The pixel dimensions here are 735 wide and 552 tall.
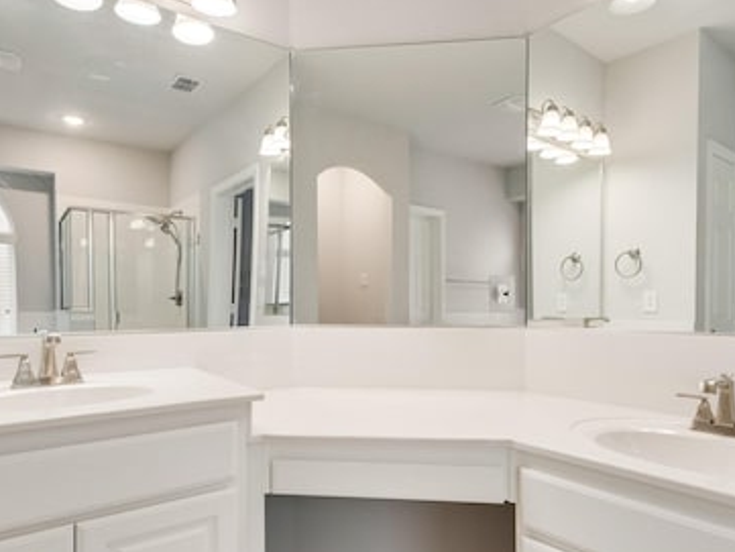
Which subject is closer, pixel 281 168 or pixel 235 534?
pixel 235 534

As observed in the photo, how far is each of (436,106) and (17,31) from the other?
1196mm

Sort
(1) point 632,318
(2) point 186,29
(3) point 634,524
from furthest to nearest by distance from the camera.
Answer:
(2) point 186,29 > (1) point 632,318 > (3) point 634,524

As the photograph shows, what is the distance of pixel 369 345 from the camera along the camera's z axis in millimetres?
1802

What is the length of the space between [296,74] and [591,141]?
101cm

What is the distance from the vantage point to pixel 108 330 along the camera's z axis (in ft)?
5.11

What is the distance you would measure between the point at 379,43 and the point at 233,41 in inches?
19.1

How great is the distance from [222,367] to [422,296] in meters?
0.69

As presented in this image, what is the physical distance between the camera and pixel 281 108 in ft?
6.19

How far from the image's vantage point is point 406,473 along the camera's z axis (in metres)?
1.21

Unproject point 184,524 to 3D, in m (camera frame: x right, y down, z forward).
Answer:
(-0.38, 0.52, 1.11)

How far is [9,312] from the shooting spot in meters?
1.43

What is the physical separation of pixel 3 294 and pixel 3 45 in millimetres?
644

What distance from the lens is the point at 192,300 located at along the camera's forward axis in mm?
1709

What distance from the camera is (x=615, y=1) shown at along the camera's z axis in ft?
4.97

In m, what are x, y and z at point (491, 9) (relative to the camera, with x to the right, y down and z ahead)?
(0.41, -0.86, 1.76)

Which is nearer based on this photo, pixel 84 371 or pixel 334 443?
pixel 334 443

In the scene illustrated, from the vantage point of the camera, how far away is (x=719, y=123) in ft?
4.23

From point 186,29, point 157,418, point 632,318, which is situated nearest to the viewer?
point 157,418

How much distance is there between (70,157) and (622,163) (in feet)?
5.06

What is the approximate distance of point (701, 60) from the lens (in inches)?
52.9

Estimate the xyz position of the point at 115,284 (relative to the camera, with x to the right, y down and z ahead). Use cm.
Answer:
(-72, 3, 158)

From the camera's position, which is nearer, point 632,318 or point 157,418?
point 157,418
